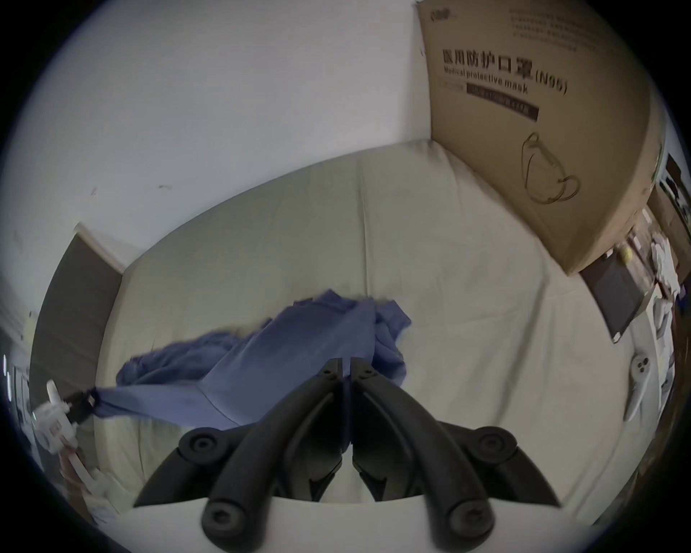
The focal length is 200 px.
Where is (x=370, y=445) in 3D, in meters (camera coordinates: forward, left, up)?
(0.069, -0.011, -0.073)

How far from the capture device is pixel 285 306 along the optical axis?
1.008ft

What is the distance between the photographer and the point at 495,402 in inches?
6.77

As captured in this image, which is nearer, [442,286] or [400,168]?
[442,286]

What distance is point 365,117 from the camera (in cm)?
49.2

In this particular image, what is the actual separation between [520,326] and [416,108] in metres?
0.659

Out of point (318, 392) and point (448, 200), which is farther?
point (448, 200)

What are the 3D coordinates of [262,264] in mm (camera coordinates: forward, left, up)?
(369, 158, 25)

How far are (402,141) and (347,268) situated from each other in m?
0.532

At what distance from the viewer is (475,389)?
0.619ft

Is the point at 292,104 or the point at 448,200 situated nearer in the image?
the point at 448,200

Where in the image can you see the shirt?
(284,369)

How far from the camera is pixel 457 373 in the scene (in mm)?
205

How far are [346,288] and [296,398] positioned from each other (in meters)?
0.234

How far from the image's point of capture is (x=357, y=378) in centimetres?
8.3

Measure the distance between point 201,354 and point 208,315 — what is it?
80 mm

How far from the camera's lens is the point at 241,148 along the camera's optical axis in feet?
1.590

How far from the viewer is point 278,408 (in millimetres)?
64
